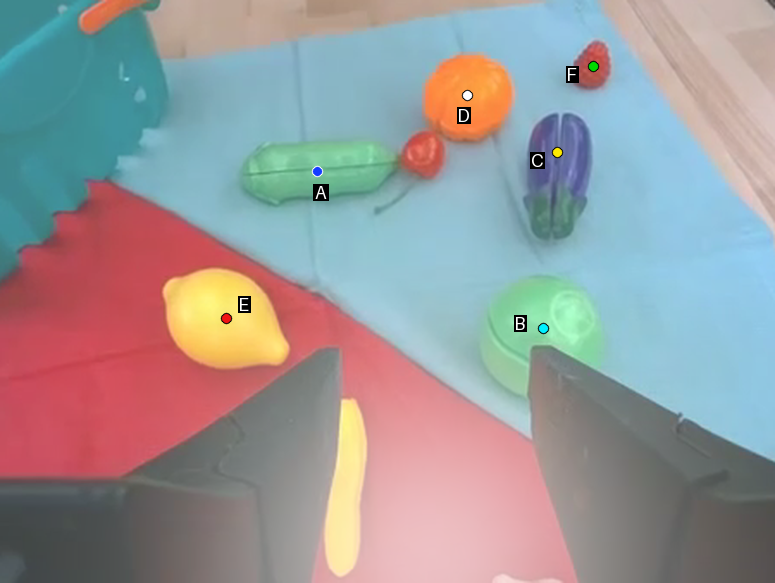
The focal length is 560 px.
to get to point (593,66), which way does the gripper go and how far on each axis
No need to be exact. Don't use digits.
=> right five inches, up two inches, forward ten inches
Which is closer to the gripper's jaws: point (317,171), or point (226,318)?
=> point (226,318)
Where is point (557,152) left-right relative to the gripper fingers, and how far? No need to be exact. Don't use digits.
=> right three inches
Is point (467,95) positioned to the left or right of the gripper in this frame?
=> right
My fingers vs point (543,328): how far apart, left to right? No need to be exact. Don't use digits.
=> right two inches
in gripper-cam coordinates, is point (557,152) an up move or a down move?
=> up
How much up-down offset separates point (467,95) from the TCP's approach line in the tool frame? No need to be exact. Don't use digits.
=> up two inches
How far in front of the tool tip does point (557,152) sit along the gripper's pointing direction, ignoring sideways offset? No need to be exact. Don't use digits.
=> seven inches
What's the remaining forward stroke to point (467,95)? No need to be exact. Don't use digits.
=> nine inches
